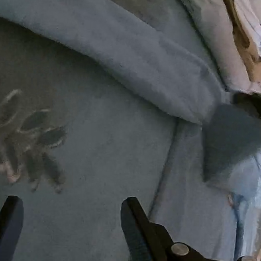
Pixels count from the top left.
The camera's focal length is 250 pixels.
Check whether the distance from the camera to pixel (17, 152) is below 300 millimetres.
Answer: Yes
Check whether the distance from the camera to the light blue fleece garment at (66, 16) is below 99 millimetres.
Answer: No
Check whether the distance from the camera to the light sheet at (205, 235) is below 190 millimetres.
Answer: No
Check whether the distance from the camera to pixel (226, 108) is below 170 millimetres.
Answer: No
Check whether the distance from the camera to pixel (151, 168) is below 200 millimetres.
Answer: No
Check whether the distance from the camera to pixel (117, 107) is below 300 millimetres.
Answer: Yes
